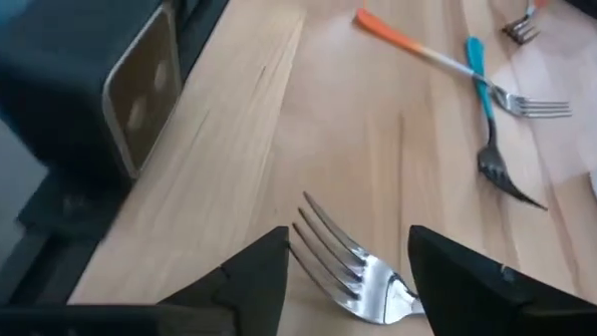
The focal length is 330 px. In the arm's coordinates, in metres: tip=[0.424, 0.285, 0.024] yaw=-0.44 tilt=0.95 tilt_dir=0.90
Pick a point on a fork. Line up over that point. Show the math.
Fork: at (353, 276)
Where the gripper would land: (324, 258)
Gap right in the image ≈ 0.012 m
Gap up in the image ≈ -0.007 m
Image right, in the arm's axes = (cos(yaw), sin(yaw)) = (cos(-0.44), sin(-0.44)) = (0.905, -0.426)
Image up, in the arm's axes = (-sin(yaw), cos(yaw)) = (0.426, 0.905)
Move = gap right · image right + gap up · image up = 0.012 · (0.905, -0.426) + (-0.007) · (0.426, 0.905) = (0.008, -0.011) m
New position = tip + move = (0.424, 0.285) + (0.008, -0.011) = (0.432, 0.274) m
Distance to move = √(0.008² + (-0.011)²) = 0.014 m
Already lined up (within 0.02 m)? 0.014 < 0.02, so yes
